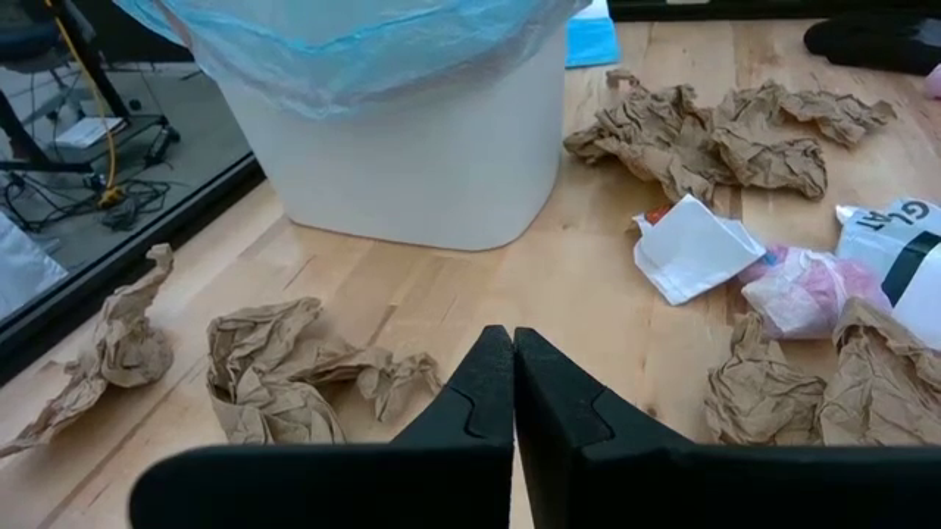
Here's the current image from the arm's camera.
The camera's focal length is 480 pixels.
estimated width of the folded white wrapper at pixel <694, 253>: 5.0 cm
